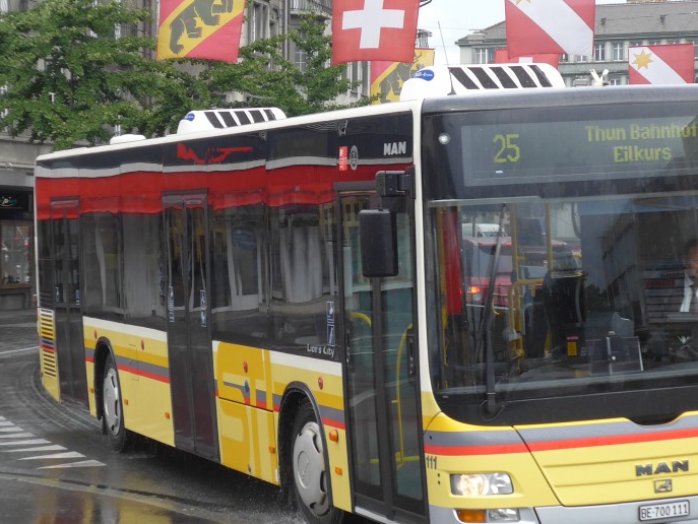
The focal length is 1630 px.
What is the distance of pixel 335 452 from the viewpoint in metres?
9.58

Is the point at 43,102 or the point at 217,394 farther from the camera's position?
the point at 43,102

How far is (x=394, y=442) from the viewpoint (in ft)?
28.7

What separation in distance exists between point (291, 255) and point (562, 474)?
2782mm

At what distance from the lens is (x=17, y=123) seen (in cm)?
3510

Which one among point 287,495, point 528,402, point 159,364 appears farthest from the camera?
point 159,364

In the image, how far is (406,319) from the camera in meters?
8.49

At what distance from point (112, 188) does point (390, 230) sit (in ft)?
22.1

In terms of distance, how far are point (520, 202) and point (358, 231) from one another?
1275 millimetres

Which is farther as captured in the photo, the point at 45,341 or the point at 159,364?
the point at 45,341

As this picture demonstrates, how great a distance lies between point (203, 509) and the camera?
11283 millimetres

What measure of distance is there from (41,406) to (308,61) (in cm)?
2838

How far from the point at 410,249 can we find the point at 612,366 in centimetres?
119

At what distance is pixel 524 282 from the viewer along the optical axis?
8.13m

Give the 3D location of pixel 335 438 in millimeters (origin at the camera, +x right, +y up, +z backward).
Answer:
(-77, -1033, -9579)

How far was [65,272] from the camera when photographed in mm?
16400

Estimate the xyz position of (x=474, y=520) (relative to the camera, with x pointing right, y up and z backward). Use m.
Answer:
(0.63, -1.29, -8.14)

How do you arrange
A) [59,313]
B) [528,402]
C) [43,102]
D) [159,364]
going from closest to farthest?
[528,402]
[159,364]
[59,313]
[43,102]

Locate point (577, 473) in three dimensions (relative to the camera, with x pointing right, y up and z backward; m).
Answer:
(1.15, -1.07, -8.19)

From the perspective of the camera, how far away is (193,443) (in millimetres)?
12336

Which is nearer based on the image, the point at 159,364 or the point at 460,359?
the point at 460,359

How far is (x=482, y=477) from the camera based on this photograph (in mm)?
8116

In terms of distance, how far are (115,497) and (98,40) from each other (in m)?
25.1
